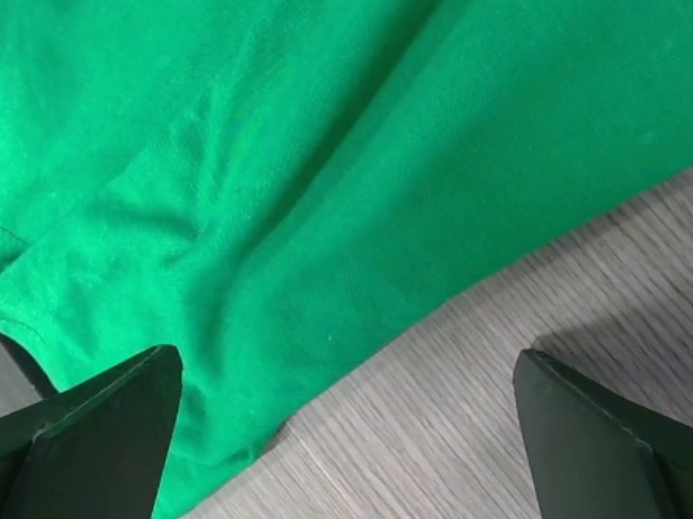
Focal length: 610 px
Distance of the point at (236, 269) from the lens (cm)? 17.1 cm
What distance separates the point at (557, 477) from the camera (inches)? 4.6 in
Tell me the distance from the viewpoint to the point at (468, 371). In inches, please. 6.3 in
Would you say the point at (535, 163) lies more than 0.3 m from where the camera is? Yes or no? No
